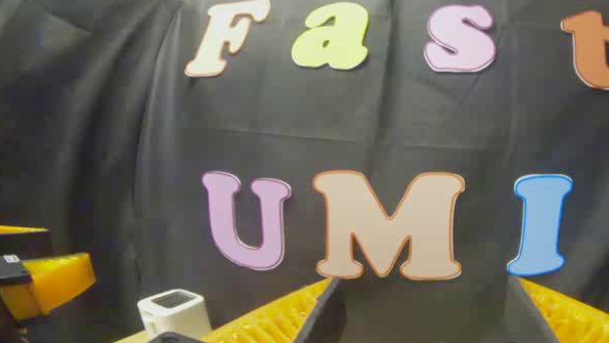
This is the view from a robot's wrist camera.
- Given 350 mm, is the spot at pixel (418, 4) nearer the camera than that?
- No
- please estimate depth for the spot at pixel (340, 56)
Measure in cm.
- 86.4 cm
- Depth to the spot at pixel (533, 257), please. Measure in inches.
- 25.6 in
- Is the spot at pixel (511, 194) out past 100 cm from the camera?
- No
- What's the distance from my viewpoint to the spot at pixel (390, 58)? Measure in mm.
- 835 mm
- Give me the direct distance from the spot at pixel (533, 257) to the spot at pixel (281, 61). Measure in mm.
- 914 mm
